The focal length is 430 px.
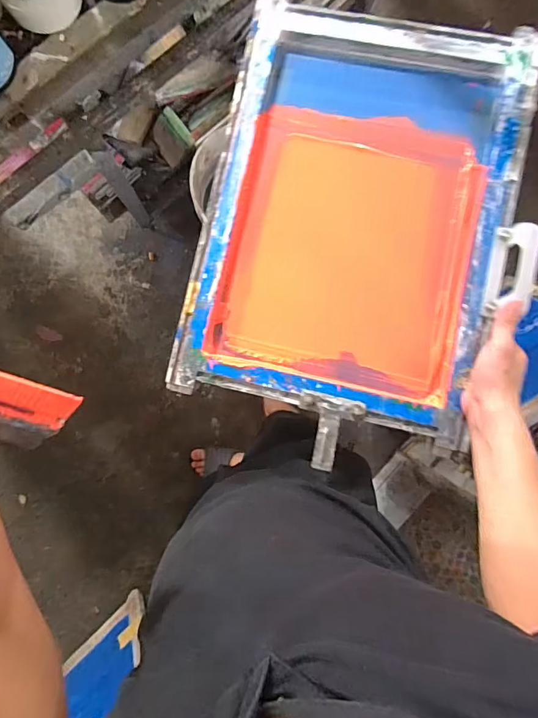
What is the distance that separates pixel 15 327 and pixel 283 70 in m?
1.113

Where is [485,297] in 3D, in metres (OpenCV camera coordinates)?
(0.279, -0.081, 0.564)

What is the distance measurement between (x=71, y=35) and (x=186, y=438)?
1.082 metres

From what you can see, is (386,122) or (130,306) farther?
(130,306)

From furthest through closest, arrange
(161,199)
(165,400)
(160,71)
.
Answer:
(165,400) → (161,199) → (160,71)

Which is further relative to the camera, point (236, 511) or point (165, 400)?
point (165, 400)

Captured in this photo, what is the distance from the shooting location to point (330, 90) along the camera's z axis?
634 millimetres

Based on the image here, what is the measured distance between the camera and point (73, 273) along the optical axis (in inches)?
52.28

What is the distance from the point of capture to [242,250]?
601mm

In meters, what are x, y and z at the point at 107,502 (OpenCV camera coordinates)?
(-0.505, 0.443, 1.355)

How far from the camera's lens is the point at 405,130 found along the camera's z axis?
1.973ft

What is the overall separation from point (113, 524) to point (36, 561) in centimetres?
22.3

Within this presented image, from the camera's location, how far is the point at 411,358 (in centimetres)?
59.1

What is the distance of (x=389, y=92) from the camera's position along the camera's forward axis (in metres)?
0.634

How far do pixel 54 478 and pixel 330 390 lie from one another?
42.22 inches

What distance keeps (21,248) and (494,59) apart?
131.6 centimetres

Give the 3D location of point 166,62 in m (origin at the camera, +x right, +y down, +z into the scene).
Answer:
(-0.178, -0.514, 0.703)

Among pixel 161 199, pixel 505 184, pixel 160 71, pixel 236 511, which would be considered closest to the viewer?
pixel 236 511

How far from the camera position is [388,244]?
605 mm

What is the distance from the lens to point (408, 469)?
51.14 inches

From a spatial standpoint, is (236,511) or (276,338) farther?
(276,338)

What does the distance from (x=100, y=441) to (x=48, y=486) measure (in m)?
0.188

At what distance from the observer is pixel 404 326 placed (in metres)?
0.598
